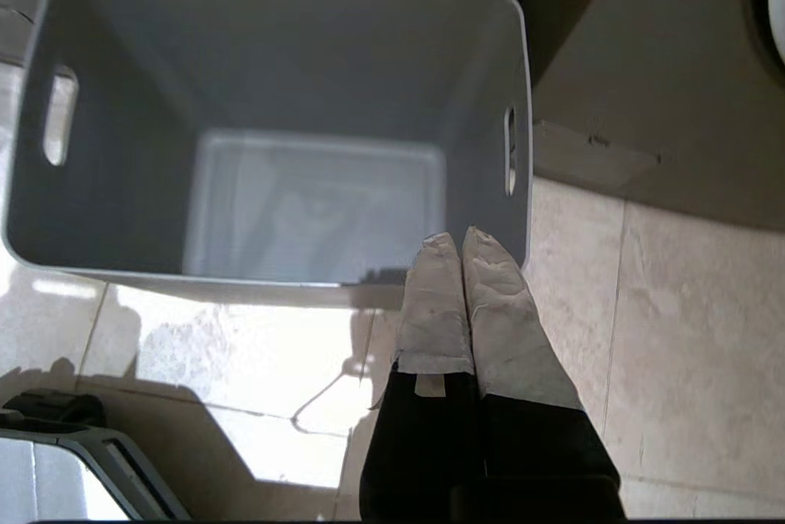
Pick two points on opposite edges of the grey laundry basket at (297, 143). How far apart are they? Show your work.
Physical span ≈ 37.9 cm
Edge pixels: (16, 143), (530, 143)
Apparent span = 530 - 16 = 514 px
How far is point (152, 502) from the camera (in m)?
0.38
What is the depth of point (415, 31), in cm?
44.7
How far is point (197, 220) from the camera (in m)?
0.61
